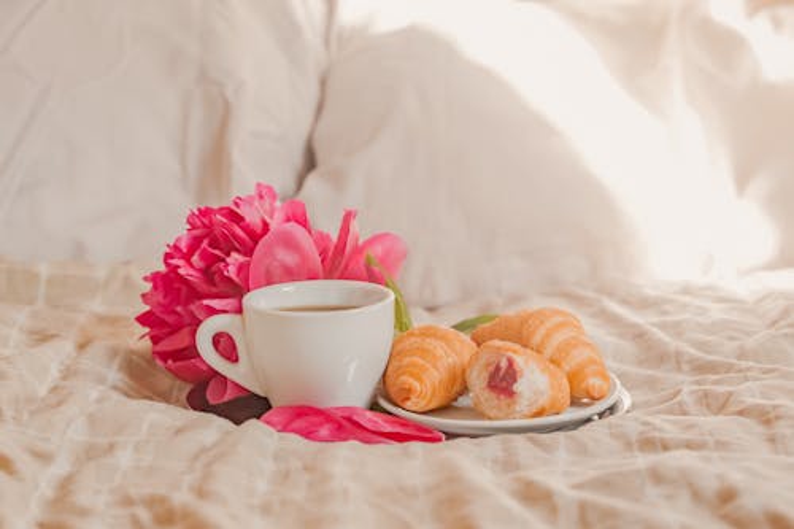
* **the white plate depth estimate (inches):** 40
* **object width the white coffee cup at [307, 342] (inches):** 3
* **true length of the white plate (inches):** 5
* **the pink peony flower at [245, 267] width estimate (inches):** 6
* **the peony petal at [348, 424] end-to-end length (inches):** 4
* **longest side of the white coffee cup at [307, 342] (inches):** 5
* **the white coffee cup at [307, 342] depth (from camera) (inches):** 40
